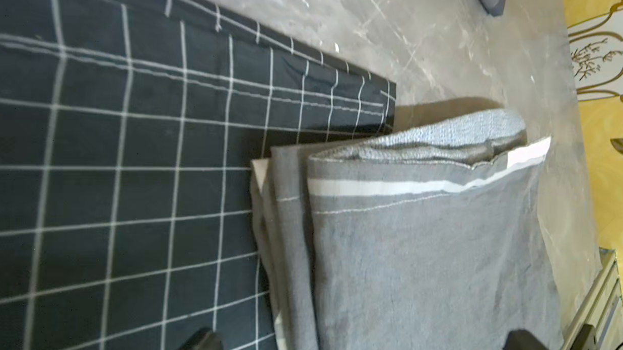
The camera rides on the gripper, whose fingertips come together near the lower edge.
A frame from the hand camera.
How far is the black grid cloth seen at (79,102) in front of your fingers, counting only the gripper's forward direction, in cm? 3.8 cm.
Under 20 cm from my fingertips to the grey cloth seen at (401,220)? Yes.
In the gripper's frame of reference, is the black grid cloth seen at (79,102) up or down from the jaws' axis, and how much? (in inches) Up: 2.1 in.
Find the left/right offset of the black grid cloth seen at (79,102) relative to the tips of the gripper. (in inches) Left: 3.4 in.
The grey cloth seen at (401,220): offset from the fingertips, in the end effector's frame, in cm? Right: 2.3 cm; down: 2.3 cm; forward: 8.5 cm.
